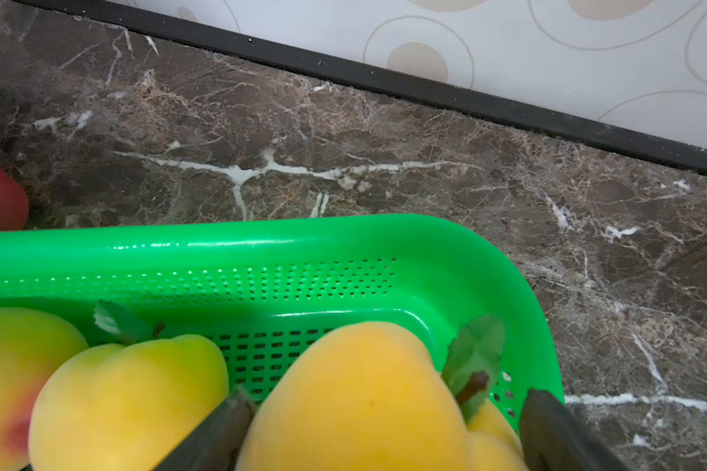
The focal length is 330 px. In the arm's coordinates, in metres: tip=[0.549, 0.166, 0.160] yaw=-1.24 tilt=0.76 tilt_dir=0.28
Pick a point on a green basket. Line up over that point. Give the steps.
Green basket: at (257, 285)
Where the gripper would land: (391, 409)
Gap right in the picture ≈ -0.073 m
Gap up in the picture ≈ 0.042 m
Picture right, in the arm's axes = (cos(yaw), sin(yaw)) = (cos(-1.24), sin(-1.24)) = (0.325, -0.946)
Picture up, in the arm's axes = (-sin(yaw), cos(yaw)) = (0.946, 0.325)
Move = gap right × picture right + gap up × picture up = -0.073 × (0.325, -0.946) + 0.042 × (0.946, 0.325) = (0.016, 0.083) m
Goal = tip + move = (0.549, 0.166) + (0.016, 0.083) = (0.565, 0.249) m
Length of the move = √(0.016² + 0.083²) = 0.085 m
Lined up to begin with (within 0.02 m)? 0.085 ≥ 0.02, so no
